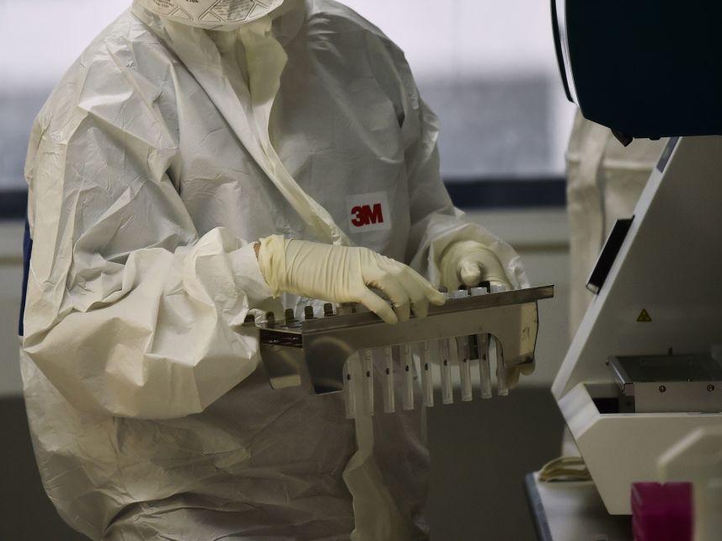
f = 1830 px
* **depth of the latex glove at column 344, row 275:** 1.56 m
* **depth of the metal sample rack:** 1.55 m
